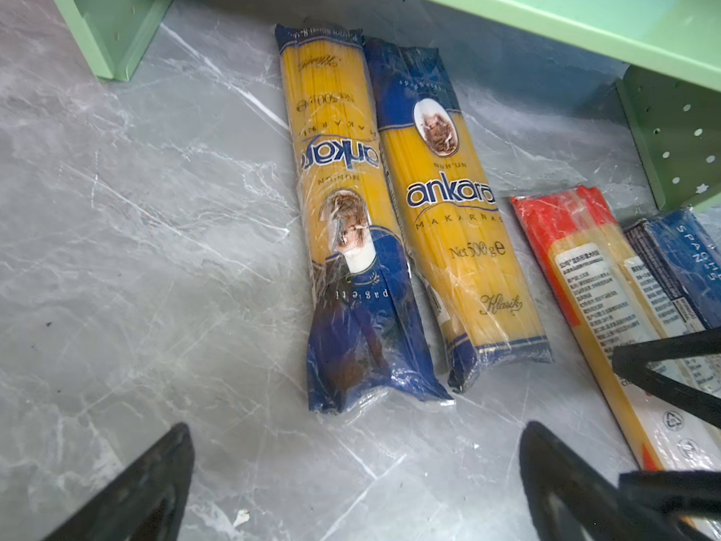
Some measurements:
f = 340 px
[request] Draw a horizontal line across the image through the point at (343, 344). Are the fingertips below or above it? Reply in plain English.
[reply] In the image, the fingertips are below the point at (343, 344).
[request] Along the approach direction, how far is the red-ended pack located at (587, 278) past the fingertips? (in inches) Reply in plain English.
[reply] 5.7 in more.
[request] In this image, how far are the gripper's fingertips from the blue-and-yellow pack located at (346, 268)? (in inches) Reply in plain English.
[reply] I estimate 4.4 in.
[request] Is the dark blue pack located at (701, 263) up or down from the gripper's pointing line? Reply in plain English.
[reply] It's down in the gripper's frame.
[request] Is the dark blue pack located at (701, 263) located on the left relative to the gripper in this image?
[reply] no
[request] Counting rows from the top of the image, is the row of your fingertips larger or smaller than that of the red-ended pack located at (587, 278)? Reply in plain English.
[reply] The row number is larger for the fingertips.
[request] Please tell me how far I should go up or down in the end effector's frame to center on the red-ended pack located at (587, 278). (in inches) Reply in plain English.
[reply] Shift 1.5 in down.
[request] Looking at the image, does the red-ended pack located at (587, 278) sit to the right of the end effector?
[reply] yes
